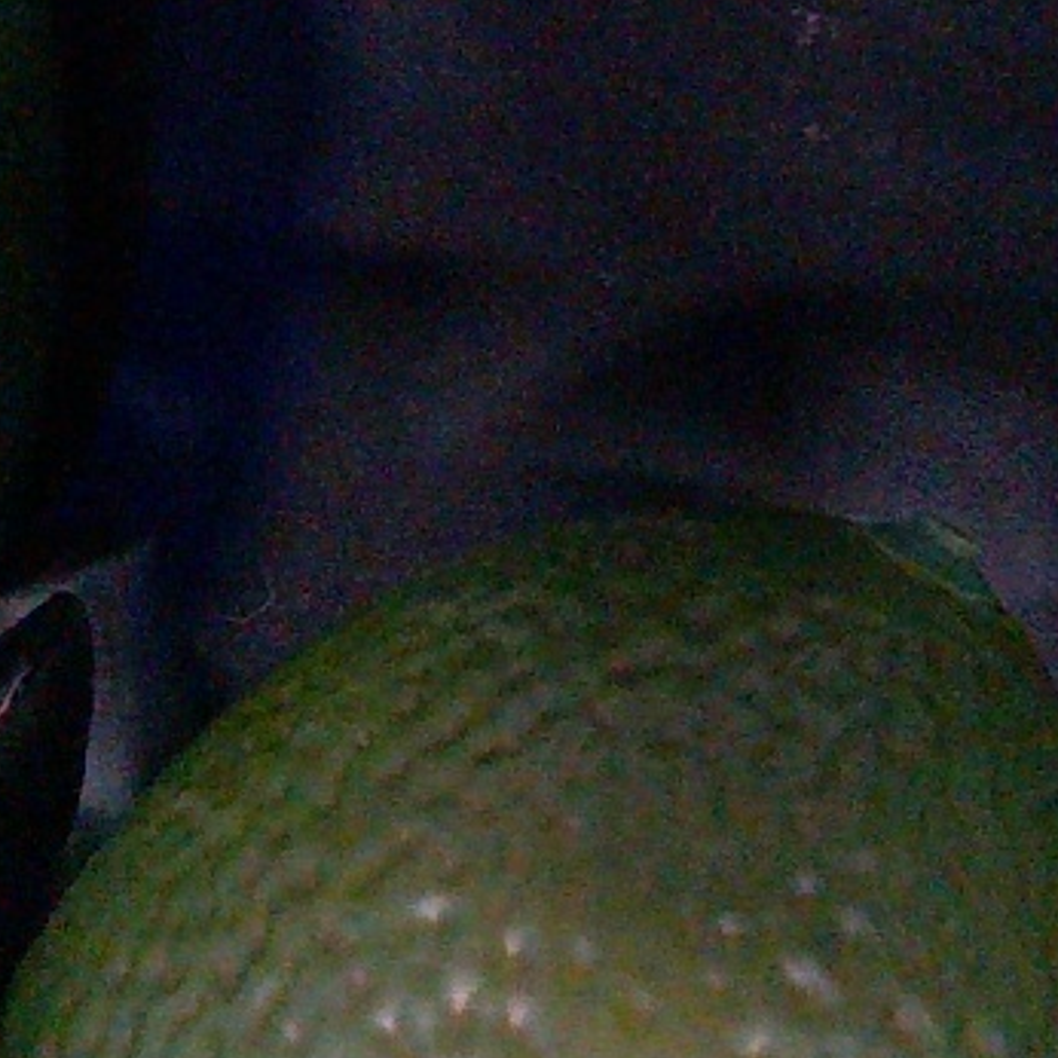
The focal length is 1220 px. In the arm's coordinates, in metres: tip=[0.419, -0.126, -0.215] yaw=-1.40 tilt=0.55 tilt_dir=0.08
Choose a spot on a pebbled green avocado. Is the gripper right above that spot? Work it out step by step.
Pebbled green avocado: pixel (582, 821)
Spot straight below the gripper: (585, 648)
Gap right in the image ≈ -0.006 m
Gap up in the image ≈ 0.000 m
Image right, in the arm's axes = (cos(yaw), sin(yaw)) = (cos(-1.40), sin(-1.40)) = (0.170, -0.985)
Image up, in the arm's axes = (-sin(yaw), cos(yaw)) = (0.985, 0.170)
Move = gap right · image right + gap up · image up = -0.006 · (0.170, -0.985) + 0.000 · (0.985, 0.170) = (-0.001, 0.006) m
Target = tip + move = (0.419, -0.126) + (-0.001, 0.006) = (0.418, -0.120) m
Distance to move = √((-0.001)² + 0.006²) = 0.006 m
Lined up (within 0.02 m)? 0.006 < 0.02, so yes
